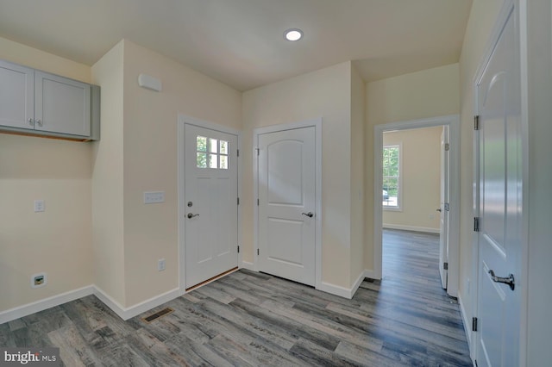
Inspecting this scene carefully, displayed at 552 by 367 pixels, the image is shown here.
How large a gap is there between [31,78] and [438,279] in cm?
510

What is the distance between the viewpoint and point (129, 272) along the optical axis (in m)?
2.26

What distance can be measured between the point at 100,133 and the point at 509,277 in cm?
342

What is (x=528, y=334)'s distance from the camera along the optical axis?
30.2 inches

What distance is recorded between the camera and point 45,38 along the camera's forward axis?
2.17m

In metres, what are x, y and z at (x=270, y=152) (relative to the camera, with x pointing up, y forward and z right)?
(0.43, 3.24, -0.08)

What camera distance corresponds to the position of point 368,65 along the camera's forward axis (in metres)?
2.72

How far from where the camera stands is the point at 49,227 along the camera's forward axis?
8.05ft

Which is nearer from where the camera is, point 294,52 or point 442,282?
point 294,52

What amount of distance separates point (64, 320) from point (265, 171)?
2.63m

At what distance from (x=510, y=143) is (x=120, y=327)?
10.0ft

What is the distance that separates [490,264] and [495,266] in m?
0.14

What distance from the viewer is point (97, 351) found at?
5.97 feet

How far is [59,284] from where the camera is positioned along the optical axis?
2.51m

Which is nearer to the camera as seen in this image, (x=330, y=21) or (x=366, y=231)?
(x=330, y=21)

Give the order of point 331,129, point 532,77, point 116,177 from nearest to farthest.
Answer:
1. point 532,77
2. point 116,177
3. point 331,129

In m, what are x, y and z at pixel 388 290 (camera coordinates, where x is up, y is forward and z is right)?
(-1.31, 2.81, 1.37)

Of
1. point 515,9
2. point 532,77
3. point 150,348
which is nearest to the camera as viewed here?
point 532,77

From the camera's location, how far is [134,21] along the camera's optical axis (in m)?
1.98

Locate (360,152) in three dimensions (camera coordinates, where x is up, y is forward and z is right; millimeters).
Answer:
(412, 3016, 1112)

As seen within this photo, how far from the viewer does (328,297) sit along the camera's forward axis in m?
2.66

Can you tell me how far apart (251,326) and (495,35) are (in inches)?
105

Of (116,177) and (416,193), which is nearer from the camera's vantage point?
(116,177)
